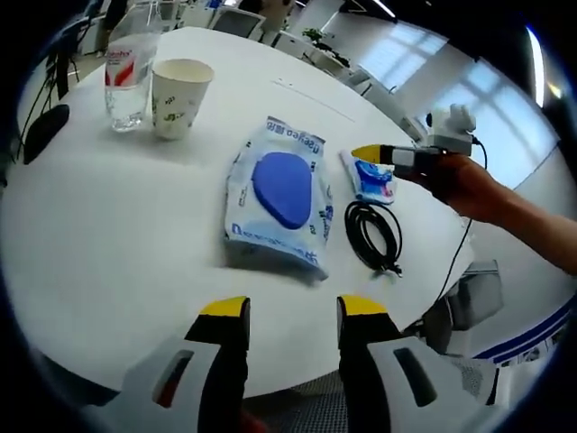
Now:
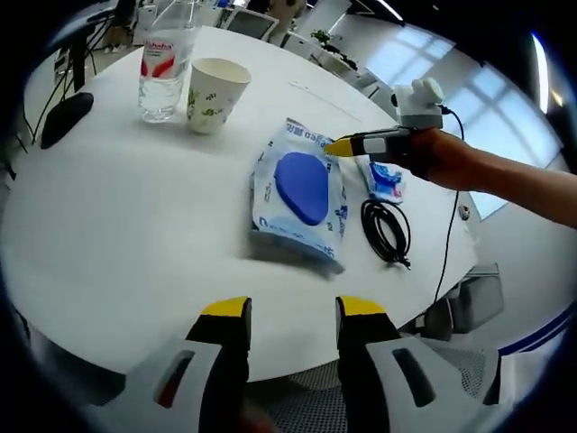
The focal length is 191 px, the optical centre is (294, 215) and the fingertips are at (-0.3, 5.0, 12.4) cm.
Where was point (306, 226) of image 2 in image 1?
[286, 231]
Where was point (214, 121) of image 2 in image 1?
[178, 125]
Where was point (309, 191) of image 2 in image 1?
[290, 193]
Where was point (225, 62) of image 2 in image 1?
[188, 63]
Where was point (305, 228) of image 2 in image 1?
[284, 233]
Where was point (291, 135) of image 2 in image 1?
[272, 134]
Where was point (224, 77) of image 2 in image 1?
[183, 78]
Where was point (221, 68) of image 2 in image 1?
[180, 69]
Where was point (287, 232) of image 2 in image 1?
[262, 239]
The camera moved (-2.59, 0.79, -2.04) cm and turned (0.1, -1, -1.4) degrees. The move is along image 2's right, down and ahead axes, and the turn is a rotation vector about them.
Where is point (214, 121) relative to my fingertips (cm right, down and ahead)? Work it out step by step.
In image 1: (178, 125)
Lens distortion: too large to triangulate
Depth ≈ 18.1 cm
Right of the camera ≈ -9.0 cm
Down from the camera ≈ -10.5 cm
From the fingertips = (right, down, depth) - fingertips = (-9.0, -10.5, 18.1) - (-0.3, 5.0, 12.4) = (-8.7, -15.5, 5.7) cm
If I closed now, would that point be between the fingertips? no
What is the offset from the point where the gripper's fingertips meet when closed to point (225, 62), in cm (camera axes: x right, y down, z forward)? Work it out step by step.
In image 1: (188, 63)
Lens distortion: too large to triangulate
Depth ≈ 15.8 cm
Right of the camera ≈ -8.0 cm
Down from the camera ≈ -17.7 cm
From the fingertips = (right, down, depth) - fingertips = (-8.0, -17.7, 15.8) - (-0.3, 5.0, 12.4) = (-7.7, -22.7, 3.4) cm
If I closed now, would that point be between the fingertips? no
